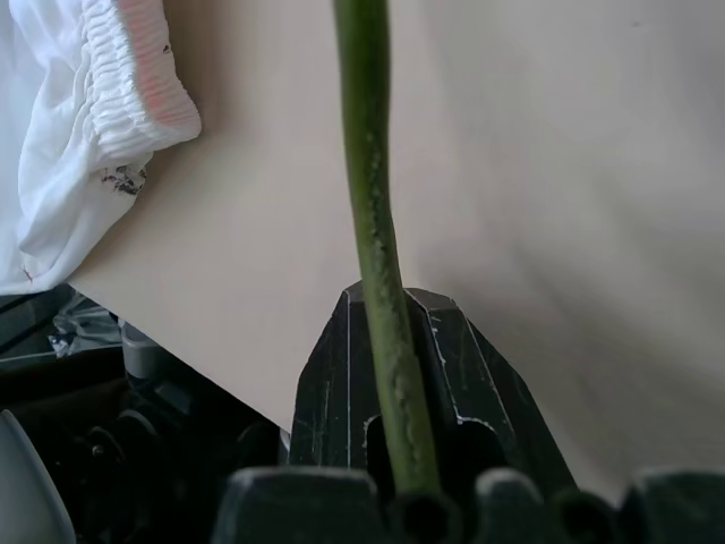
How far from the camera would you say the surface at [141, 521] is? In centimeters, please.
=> 29.4
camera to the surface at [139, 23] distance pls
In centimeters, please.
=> 14.7
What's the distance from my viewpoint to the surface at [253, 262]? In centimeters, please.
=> 15.4
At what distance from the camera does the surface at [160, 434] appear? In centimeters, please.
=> 32.4
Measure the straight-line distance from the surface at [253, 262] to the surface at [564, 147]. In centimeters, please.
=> 10.1
